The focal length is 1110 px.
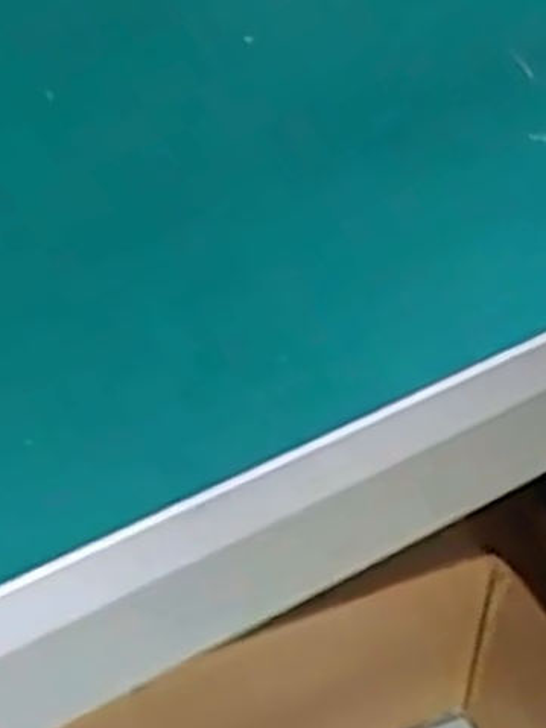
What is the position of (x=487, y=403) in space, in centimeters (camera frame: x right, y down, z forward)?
(5.4, 1.0, 28.1)

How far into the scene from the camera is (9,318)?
457mm

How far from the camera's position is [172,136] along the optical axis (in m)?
0.504

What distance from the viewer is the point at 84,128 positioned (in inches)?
19.04

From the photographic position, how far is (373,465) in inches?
10.59

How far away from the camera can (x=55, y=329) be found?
0.468 m

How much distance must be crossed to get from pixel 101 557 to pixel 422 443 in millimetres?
86

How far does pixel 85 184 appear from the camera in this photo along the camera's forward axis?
19.15 inches

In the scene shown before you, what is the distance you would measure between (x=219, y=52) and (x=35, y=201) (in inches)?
4.34

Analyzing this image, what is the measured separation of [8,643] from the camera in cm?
23.5

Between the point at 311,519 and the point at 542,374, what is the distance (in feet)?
0.236

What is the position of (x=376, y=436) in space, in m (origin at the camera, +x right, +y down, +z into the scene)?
(0.024, 0.017, 0.261)

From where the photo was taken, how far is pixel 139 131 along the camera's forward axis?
1.624 ft

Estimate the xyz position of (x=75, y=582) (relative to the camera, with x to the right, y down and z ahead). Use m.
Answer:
(-0.042, 0.046, 0.236)

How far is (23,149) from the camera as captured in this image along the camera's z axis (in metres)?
0.475

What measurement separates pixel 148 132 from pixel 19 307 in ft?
0.332

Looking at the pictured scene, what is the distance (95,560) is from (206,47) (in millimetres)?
326

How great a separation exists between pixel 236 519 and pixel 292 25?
322 millimetres
